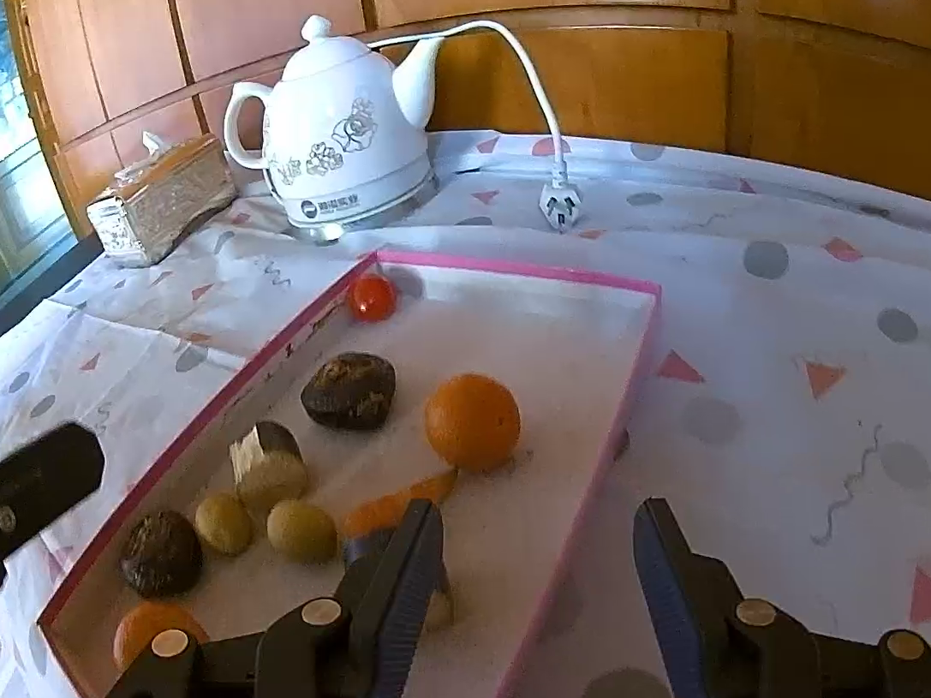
- From the camera's view, which of right or left makes the statement 'the orange @ column 469, row 412 lies to the ___ of the yellow fruit @ column 222, row 520' true?
(A) right
(B) left
- (A)
- Taking error as where the robot ended minus where it should be, in image x increasing rightward: if it should be at the yellow fruit @ column 222, row 520 but ended at the orange @ column 469, row 412, is the error positive or negative?
(A) positive
(B) negative
- (A)
